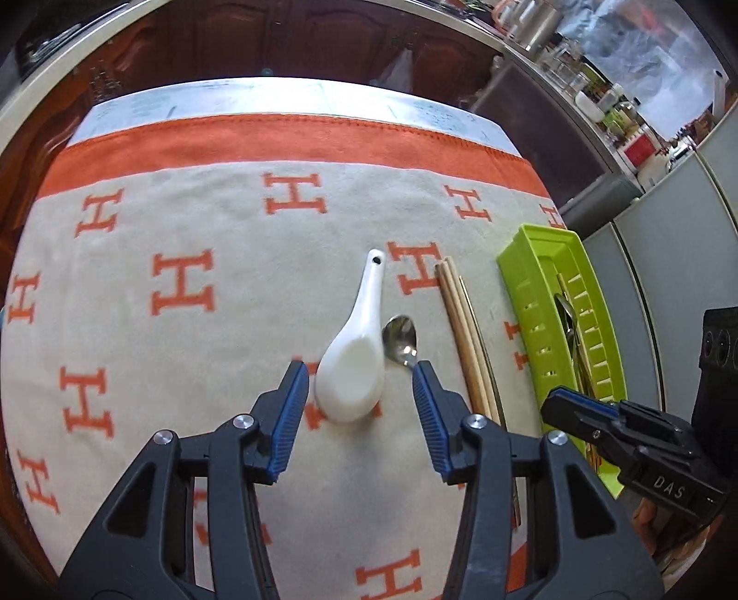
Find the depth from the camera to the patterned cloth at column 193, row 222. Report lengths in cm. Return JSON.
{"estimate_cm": 17.7}
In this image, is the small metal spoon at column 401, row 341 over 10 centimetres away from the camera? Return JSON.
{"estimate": true}
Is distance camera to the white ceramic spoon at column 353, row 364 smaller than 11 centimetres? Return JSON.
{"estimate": false}
